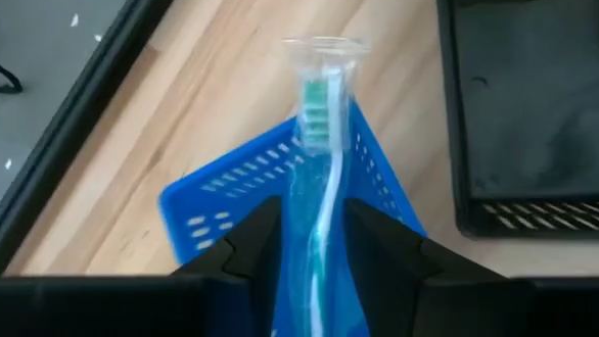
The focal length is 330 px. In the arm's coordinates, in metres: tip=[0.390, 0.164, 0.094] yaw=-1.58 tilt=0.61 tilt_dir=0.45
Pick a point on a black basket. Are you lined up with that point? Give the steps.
Black basket: pixel (527, 102)
Where the gripper would land, going straight down: (336, 216)
Gap right in the picture ~ 0.098 m
Gap up in the picture ~ 0.060 m
Picture right, in the arm's axes = (cos(yaw), sin(yaw)) = (cos(-1.58), sin(-1.58)) = (-0.009, -1.000)
Picture up, in the arm's axes = (-sin(yaw), cos(yaw)) = (1.000, -0.009)
Move = gap right * picture right + gap up * picture up = 0.098 * (-0.009, -1.000) + 0.060 * (1.000, -0.009) = (0.059, -0.099) m
New position = tip + move = (0.390, 0.164) + (0.059, -0.099) = (0.449, 0.065) m
Length of the move = sqrt(0.059**2 + (-0.099)**2) = 0.115 m
Lined up (within 0.02 m)? 0.115 >= 0.02, so no
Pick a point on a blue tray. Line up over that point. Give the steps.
Blue tray: pixel (220, 194)
Where the gripper would land, going straight down: (336, 216)
Gap right in the picture ~ -0.075 m
Gap up in the picture ~ 0.014 m
Picture right, in the arm's axes = (cos(yaw), sin(yaw)) = (cos(-1.58), sin(-1.58)) = (-0.009, -1.000)
Picture up, in the arm's axes = (-sin(yaw), cos(yaw)) = (1.000, -0.009)
Move = gap right * picture right + gap up * picture up = -0.075 * (-0.009, -1.000) + 0.014 * (1.000, -0.009) = (0.015, 0.075) m
New position = tip + move = (0.390, 0.164) + (0.015, 0.075) = (0.405, 0.239) m
Length of the move = sqrt(0.015**2 + 0.075**2) = 0.076 m
Lined up already (within 0.02 m)? 0.076 >= 0.02, so no
